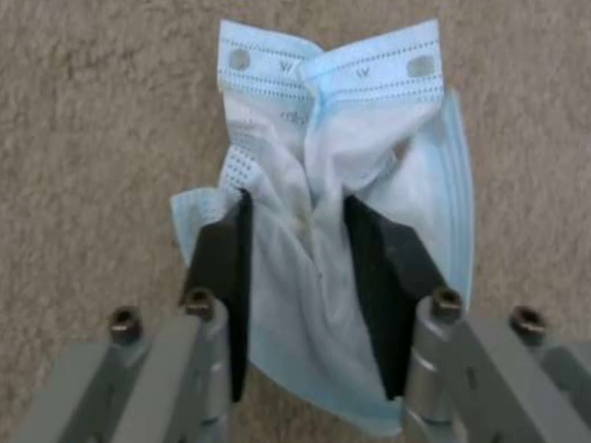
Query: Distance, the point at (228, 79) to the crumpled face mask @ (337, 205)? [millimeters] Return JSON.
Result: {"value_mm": 51}
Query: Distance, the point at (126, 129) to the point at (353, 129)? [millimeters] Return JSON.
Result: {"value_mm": 77}
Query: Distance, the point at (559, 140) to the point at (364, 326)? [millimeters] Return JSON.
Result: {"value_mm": 107}
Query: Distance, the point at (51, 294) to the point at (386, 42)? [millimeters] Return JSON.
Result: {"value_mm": 126}
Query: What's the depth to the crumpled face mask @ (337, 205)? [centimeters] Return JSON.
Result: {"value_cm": 12.6}
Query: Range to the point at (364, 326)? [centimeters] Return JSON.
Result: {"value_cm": 12.1}
